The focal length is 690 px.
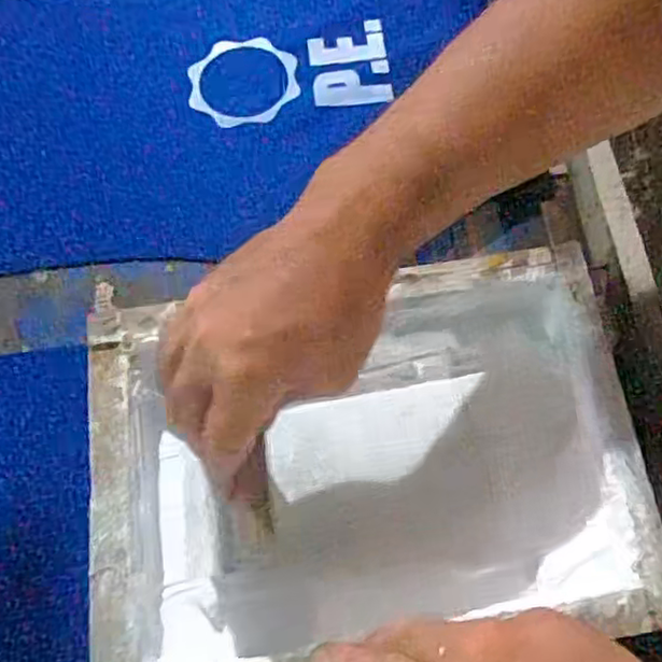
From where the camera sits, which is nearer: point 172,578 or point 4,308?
point 172,578

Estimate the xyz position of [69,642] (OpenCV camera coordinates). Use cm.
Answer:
(-15.8, 19.0, 43.3)

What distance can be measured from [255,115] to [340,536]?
336 mm

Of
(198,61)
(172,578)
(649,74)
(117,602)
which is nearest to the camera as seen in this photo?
(649,74)

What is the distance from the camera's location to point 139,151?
56.2 centimetres

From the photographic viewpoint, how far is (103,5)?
0.590 m

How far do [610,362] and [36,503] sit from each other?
0.387 metres

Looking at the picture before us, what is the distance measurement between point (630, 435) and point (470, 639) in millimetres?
167

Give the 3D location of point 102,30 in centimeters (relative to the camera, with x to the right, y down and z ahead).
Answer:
(-18.1, -24.0, 57.0)

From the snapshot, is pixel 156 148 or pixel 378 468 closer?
pixel 378 468

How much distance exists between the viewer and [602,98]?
0.349 metres

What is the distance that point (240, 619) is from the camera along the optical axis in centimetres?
40.8

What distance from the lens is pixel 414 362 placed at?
47.1 centimetres

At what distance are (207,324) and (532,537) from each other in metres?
0.242

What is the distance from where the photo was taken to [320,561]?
0.427m

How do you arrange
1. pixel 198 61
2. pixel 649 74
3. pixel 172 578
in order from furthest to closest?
pixel 198 61
pixel 172 578
pixel 649 74

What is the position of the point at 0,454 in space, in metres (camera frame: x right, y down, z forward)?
(-0.222, 0.084, 0.485)

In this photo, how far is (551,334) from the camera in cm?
45.8

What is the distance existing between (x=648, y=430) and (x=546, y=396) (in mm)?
74

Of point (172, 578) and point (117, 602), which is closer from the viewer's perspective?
point (117, 602)

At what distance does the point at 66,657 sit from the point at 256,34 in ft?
1.594

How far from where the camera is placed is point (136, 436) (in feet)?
1.402

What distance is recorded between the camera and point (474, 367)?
0.466 m
